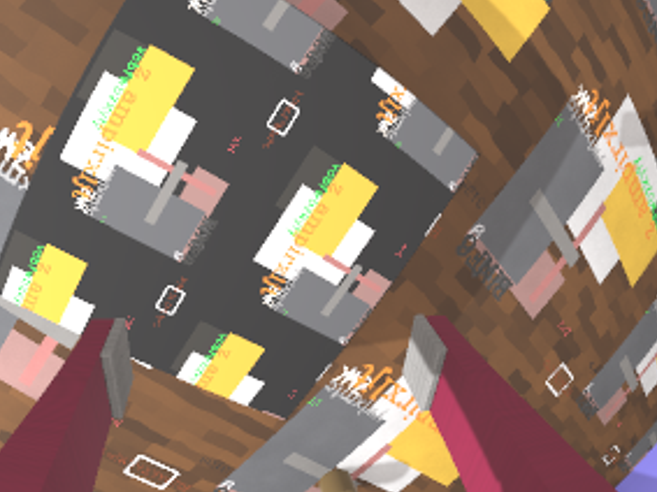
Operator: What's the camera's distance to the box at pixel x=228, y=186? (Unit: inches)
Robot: 6.6 in
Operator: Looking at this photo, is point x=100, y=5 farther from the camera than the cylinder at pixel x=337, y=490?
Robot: No
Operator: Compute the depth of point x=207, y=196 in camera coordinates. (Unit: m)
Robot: 0.165 m
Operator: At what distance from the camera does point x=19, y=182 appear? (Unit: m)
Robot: 0.188 m
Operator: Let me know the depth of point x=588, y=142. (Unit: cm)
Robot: 28.8 cm
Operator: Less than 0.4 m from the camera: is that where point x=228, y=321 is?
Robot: Yes
